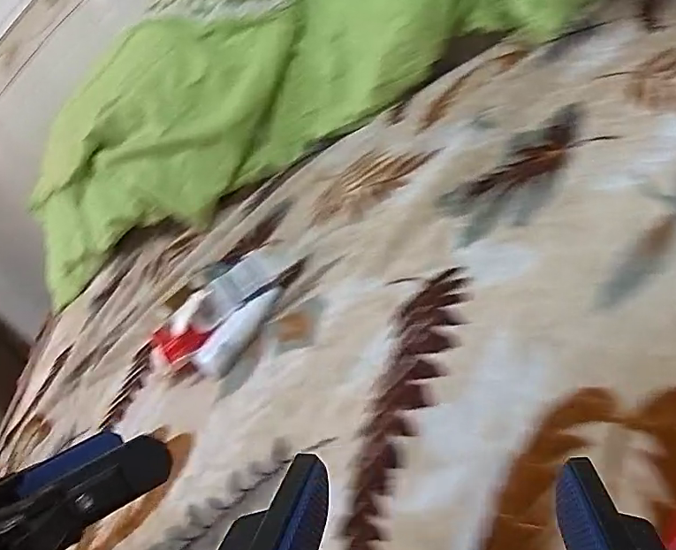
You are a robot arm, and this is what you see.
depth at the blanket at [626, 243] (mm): 283
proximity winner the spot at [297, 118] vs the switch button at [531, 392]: no switch button in view
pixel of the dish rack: no dish rack visible
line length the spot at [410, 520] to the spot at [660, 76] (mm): 418
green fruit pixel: not in frame
